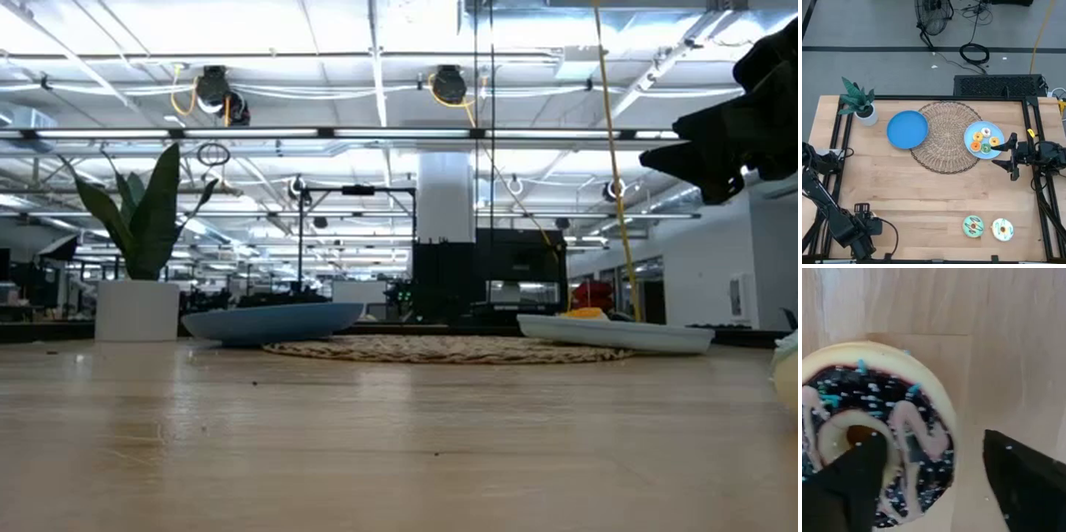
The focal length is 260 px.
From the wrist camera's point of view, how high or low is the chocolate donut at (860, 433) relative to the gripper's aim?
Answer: Up 4 millimetres.
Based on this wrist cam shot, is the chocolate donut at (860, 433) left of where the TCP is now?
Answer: Yep.
